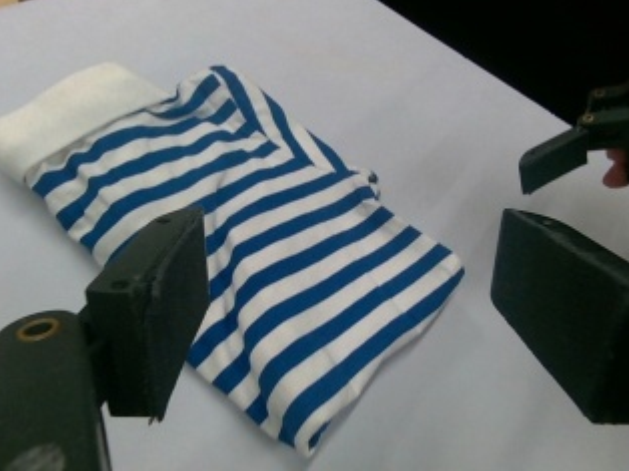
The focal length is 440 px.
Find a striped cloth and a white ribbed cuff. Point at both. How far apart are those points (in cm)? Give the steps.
Striped cloth: at (333, 281), depth ≈ 22.4 cm
White ribbed cuff: at (105, 93), depth ≈ 22.9 cm
Difference across the image ≈ 15.6 cm
Depth difference = 22.9 − 22.4 = 0.5 cm
Total distance = √(difference across the image² + depth difference²) = √(15.6² + 0.5²) = 15.6 cm
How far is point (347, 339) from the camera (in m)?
0.204
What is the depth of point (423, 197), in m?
0.301
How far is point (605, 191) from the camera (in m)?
0.360
